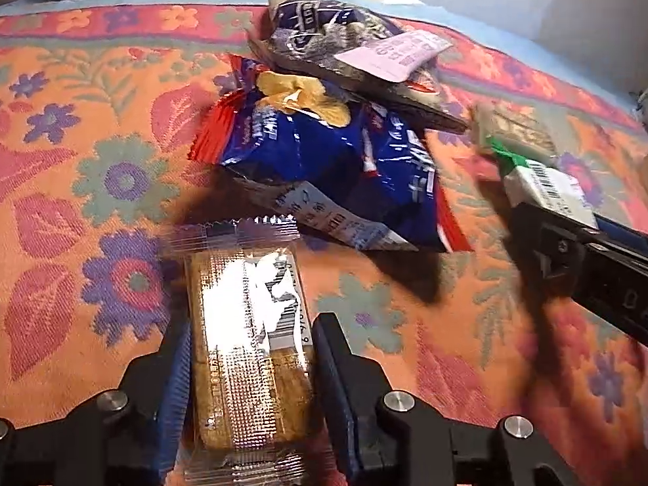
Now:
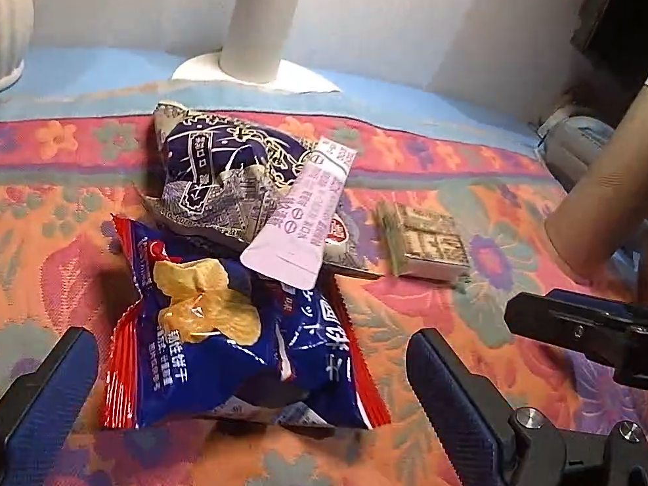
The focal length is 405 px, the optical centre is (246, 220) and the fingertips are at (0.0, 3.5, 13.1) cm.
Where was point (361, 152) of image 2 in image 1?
[459, 57]
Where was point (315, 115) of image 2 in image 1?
[417, 21]
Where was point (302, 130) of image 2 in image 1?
[403, 25]
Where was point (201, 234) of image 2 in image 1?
[304, 68]
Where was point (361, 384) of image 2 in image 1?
[444, 219]
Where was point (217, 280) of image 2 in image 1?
[314, 88]
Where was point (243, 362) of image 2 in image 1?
[330, 141]
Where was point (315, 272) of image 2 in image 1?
[401, 81]
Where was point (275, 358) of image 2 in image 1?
[360, 150]
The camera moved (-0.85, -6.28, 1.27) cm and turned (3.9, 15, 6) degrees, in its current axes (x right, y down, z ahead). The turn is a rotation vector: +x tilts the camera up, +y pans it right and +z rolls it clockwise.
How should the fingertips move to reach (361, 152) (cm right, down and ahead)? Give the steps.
Match in image 1: (459, 57)
Lens distortion: too large to triangulate
Depth ~ 27.1 cm
Right of the camera ~ 8.0 cm
Down from the camera ~ -4.8 cm
From the fingertips = (right, down, depth) - fingertips = (8.0, -4.8, 27.1) - (0.0, 3.5, 13.1) = (8.0, -8.3, 14.0) cm
Between the fingers? no
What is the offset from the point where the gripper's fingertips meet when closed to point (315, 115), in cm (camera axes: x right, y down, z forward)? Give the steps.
Match in image 1: (417, 21)
Lens distortion: too large to triangulate
Depth ~ 26.8 cm
Right of the camera ~ 4.7 cm
Down from the camera ~ -7.2 cm
From the fingertips = (right, down, depth) - fingertips = (4.7, -7.2, 26.8) - (0.0, 3.5, 13.1) = (4.7, -10.7, 13.7) cm
Between the fingers? no
